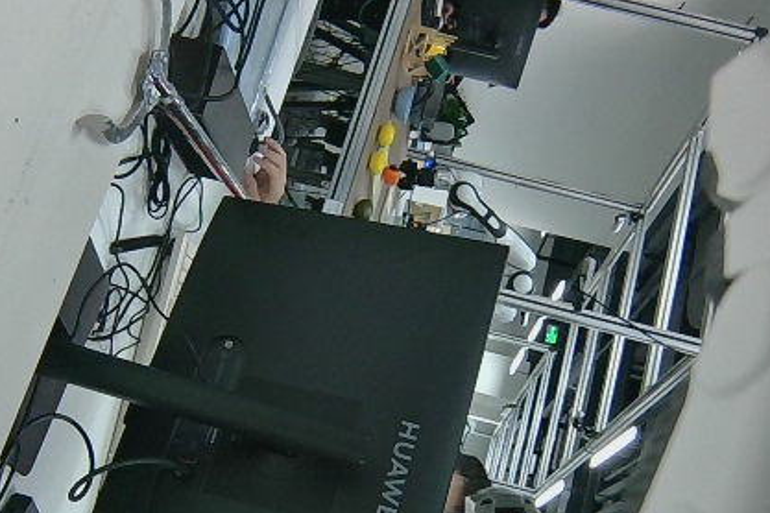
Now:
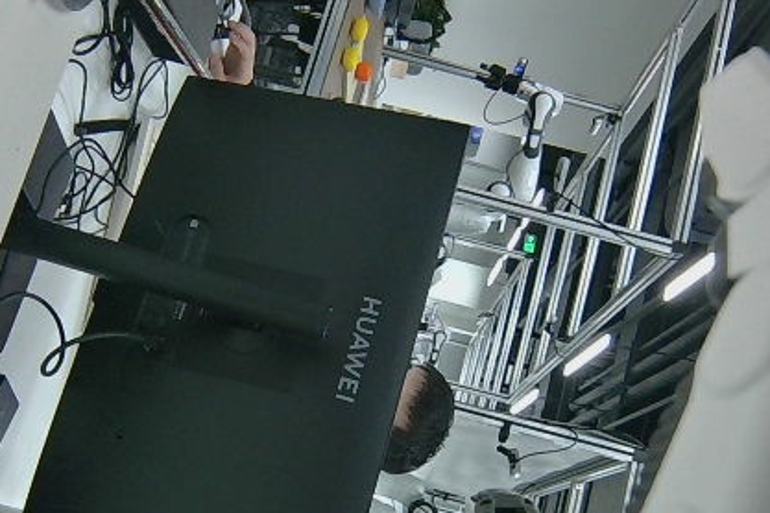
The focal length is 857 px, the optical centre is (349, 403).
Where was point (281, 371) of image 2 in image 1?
[316, 498]
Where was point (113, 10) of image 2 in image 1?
[151, 132]
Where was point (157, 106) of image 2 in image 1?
[192, 220]
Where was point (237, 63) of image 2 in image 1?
[270, 182]
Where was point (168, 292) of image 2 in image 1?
[201, 418]
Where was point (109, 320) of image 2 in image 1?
[140, 445]
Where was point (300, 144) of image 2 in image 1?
[336, 265]
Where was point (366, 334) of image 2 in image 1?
[404, 460]
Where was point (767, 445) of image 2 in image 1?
moved
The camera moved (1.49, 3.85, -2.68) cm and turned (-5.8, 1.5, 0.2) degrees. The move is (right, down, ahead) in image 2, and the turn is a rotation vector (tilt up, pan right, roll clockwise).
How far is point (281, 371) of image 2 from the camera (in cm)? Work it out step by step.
Same point in image 1: (316, 498)
Lens distortion: small
With the camera's turn undone = (316, 498) rotated by (5.8, -1.5, -0.2) degrees = (294, 411)
Parallax in y = 411 - 371 = 40 px
Pixels from centre = 411 - 403 = 8 px
Depth = (focal length * move down - pixels from centre * move ahead) / parallax = (857 * 3.85 - 8 * (-2.68)) / 40 = (3299.45 - (-21.44)) / 40 = 3320.89 / 40 = 83.0 cm
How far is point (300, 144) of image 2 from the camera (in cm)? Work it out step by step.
Same point in image 1: (336, 265)
Lens distortion: small
With the camera's turn undone = (336, 265) rotated by (5.8, -1.5, -0.2) degrees = (312, 174)
Parallax in y = 174 - 144 = 30 px
Pixels from centre = 174 - 403 = -229 px
Depth = (focal length * move down - pixels from centre * move ahead) / parallax = (857 * 3.85 - (-229) * (-2.68)) / 30 = (3299.45 - 613.72) / 30 = 2685.73 / 30 = 89.5 cm
